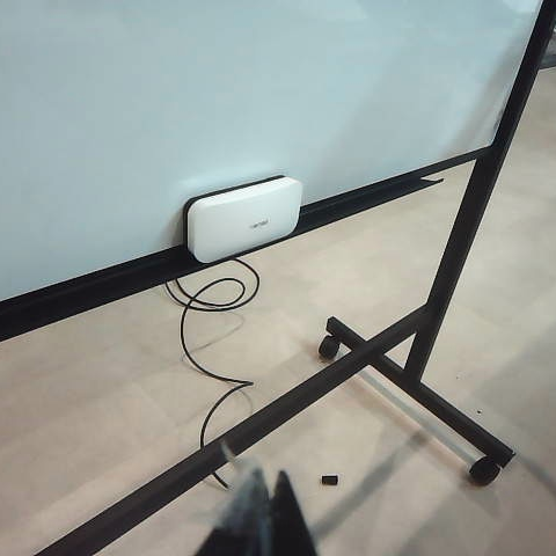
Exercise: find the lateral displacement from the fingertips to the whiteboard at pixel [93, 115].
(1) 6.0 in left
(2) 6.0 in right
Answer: 1
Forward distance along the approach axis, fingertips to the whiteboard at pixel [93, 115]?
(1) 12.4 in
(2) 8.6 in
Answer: 1
